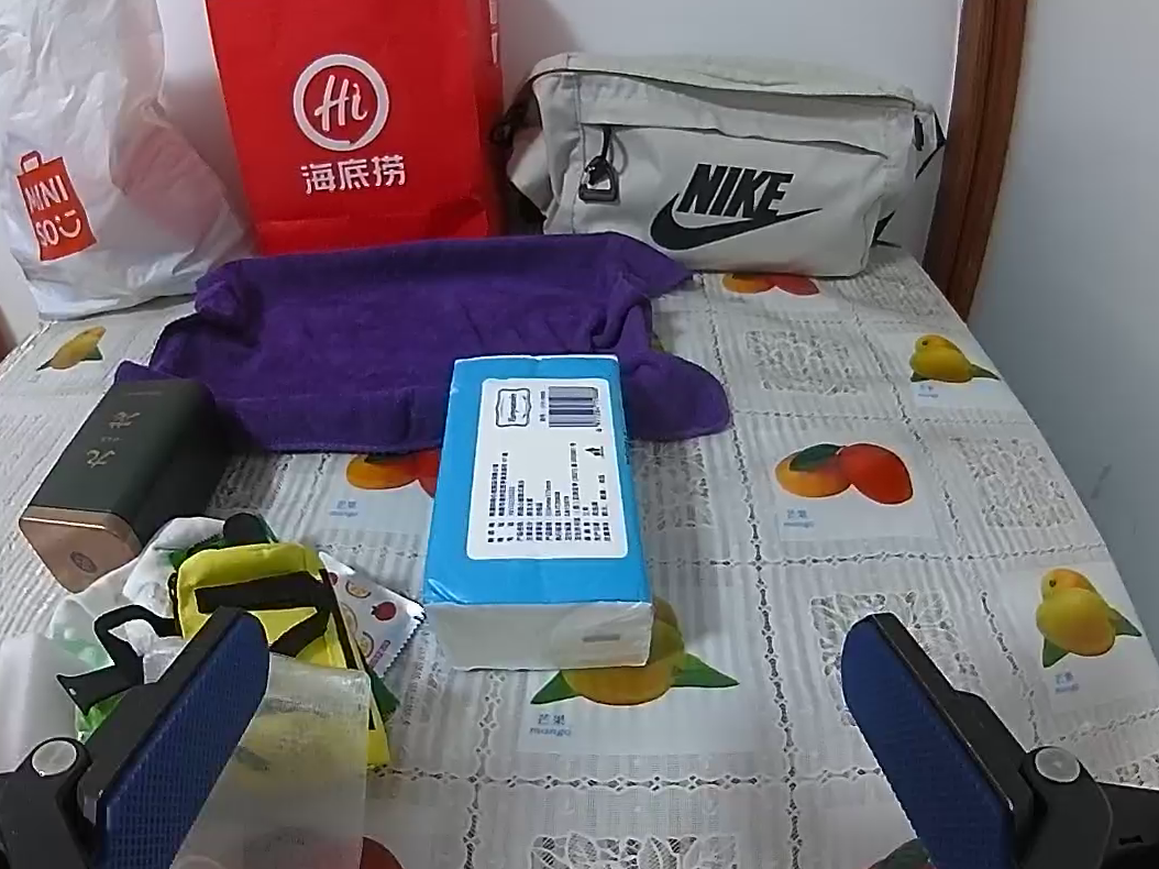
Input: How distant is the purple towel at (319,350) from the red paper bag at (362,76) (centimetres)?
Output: 22.6 cm
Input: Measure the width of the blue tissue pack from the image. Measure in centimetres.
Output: 8.6 cm
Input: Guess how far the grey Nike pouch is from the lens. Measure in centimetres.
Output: 50.2 cm
